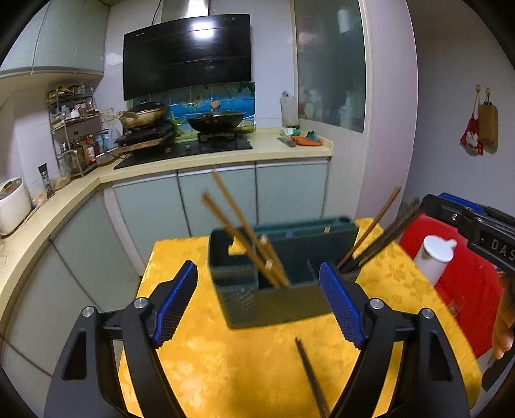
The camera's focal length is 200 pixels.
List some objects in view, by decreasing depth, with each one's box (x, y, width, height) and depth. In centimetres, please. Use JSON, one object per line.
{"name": "black gas stove", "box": [114, 132, 138, 37], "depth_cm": 104.7}
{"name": "black wok", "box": [188, 111, 57, 23], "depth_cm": 87.8}
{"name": "black gas stove", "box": [115, 122, 58, 25], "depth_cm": 81.7}
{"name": "dark green plastic basket", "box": [208, 218, 150, 111], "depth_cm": 24.2}
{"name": "wooden chopstick", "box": [201, 192, 77, 95], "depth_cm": 20.7}
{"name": "wooden chopstick", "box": [211, 169, 78, 117], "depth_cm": 19.2}
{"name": "wooden chopstick", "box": [260, 234, 30, 53], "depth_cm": 18.7}
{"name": "wooden chopstick", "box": [265, 259, 16, 28], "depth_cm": 17.9}

